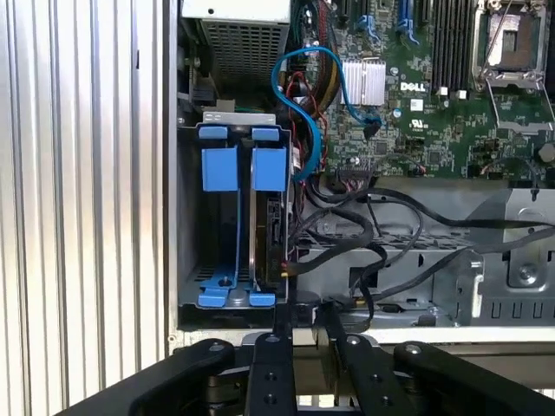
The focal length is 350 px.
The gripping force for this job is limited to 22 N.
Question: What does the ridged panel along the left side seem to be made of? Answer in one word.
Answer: Metal

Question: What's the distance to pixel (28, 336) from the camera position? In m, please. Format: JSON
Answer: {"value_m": 0.339}

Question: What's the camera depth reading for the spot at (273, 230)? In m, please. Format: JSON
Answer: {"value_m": 0.220}

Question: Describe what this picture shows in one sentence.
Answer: A black gripper reaches toward an open Dell computer with blue plastic drive holders, dark cables and a green circuit board inside.

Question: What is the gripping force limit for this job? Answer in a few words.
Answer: 22 N

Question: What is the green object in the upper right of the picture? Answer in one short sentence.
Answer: It is a computer motherboard.

